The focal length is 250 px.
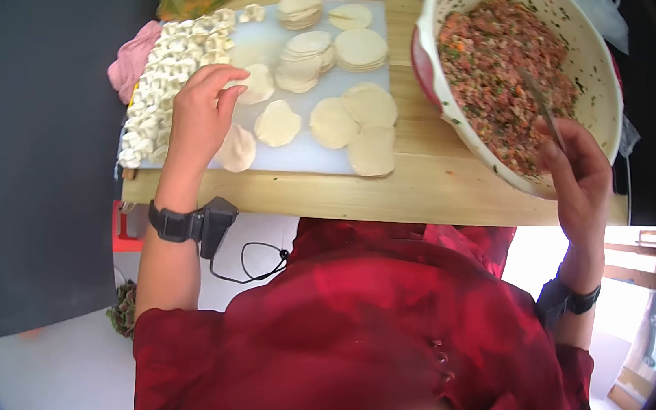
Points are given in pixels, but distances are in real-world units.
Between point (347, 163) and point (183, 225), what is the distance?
206 mm

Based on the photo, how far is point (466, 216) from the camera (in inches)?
12.13

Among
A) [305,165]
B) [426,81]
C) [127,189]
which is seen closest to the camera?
[426,81]

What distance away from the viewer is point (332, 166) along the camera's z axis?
0.31 metres

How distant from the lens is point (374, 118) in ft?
0.99

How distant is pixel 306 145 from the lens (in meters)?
0.31

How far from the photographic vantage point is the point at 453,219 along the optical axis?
0.31 m

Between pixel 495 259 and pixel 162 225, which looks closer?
pixel 162 225

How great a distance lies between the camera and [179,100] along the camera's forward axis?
210mm

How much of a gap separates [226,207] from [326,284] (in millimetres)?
143

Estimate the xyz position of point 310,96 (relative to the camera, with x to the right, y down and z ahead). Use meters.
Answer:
(-0.022, -0.146, 0.313)

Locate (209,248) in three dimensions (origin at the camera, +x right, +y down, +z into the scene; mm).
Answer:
(-139, 52, 269)

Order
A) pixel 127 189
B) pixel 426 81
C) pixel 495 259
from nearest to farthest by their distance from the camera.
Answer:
pixel 426 81 → pixel 127 189 → pixel 495 259

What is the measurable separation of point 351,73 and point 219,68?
0.17m

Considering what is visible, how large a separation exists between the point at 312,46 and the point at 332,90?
2.78 inches

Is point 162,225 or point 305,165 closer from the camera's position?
point 162,225

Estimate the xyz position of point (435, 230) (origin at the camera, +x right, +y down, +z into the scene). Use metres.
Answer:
(0.184, 0.044, 0.399)

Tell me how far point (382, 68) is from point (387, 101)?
55 millimetres

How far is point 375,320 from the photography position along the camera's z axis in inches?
7.34

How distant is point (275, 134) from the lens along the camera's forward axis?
12.41 inches

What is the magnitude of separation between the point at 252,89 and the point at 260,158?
0.349 ft

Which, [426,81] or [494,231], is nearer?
[426,81]

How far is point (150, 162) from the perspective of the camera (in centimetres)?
32.8
